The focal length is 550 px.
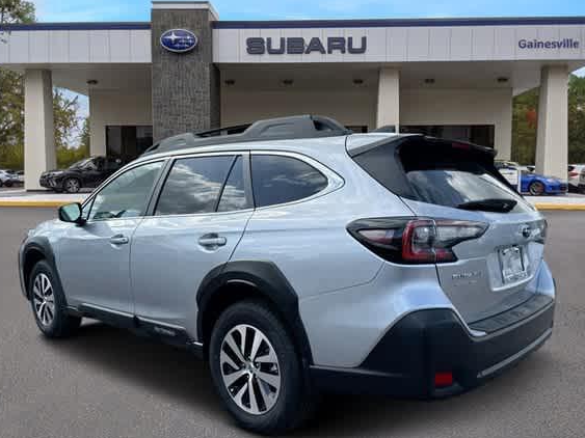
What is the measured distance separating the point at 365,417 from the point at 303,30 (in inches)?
765

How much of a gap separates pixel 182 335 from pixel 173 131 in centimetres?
1816

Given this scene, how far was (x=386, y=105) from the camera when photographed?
2227cm

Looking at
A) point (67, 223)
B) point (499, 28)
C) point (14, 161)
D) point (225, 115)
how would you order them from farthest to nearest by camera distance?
1. point (14, 161)
2. point (225, 115)
3. point (499, 28)
4. point (67, 223)

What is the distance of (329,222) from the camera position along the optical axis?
2.87 metres

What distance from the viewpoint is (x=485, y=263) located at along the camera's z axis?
293 cm

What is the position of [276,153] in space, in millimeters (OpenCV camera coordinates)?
(-94, -401, 3343)

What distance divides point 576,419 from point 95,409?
293 centimetres

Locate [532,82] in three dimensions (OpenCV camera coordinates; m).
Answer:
(11.25, -6.40, 25.56)

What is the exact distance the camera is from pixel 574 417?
328 cm

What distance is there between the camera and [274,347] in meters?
2.99

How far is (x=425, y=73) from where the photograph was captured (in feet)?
76.0

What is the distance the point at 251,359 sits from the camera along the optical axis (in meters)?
3.13

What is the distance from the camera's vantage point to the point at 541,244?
367 cm

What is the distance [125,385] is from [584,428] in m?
2.94

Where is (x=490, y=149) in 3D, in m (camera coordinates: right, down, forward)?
(1.33, -0.46, 3.67)

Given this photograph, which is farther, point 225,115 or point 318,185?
point 225,115

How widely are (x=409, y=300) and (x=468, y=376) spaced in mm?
508

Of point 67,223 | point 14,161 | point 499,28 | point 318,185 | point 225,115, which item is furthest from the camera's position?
point 14,161

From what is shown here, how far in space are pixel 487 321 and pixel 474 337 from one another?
233mm

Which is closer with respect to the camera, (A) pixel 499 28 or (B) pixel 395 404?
(B) pixel 395 404

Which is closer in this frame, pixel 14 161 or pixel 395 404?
pixel 395 404

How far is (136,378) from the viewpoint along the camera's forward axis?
4.03 m
